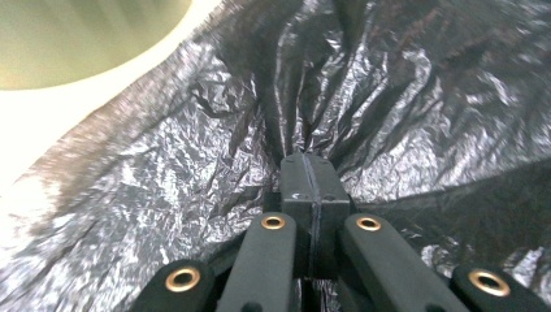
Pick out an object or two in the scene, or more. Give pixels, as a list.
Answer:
- bucket (78,31)
- bag (390,85)

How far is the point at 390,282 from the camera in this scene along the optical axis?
0.056 metres

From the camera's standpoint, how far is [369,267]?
0.061m
